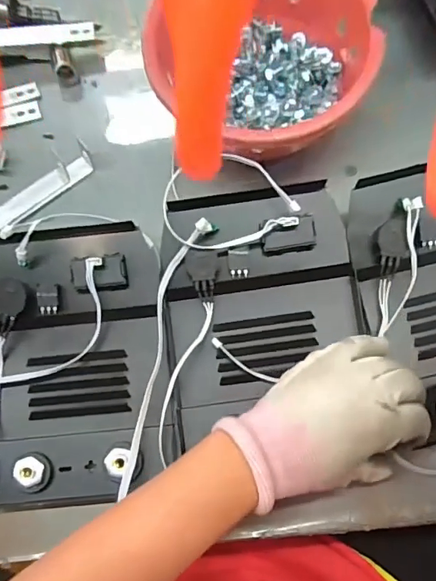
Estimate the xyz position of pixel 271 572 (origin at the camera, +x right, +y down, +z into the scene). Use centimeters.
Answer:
(5.8, 29.7, 42.8)

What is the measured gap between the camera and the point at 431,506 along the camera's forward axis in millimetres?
319

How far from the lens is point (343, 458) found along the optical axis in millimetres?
265

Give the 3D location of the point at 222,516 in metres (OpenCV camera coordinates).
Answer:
(0.004, 0.138, 0.253)

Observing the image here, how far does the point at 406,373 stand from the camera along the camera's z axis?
300 millimetres

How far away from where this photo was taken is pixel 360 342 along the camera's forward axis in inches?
12.64

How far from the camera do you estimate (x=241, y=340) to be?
374 mm

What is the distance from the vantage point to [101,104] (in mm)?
488

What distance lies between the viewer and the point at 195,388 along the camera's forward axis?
1.176 feet

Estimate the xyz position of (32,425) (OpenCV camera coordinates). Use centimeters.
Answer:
(-14.6, 11.2, 35.9)

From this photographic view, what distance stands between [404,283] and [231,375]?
15.4 centimetres

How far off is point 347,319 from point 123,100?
0.986 feet

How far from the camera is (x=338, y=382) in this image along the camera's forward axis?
28.8cm

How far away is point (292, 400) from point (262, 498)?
65 mm

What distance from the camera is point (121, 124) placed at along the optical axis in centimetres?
48.4
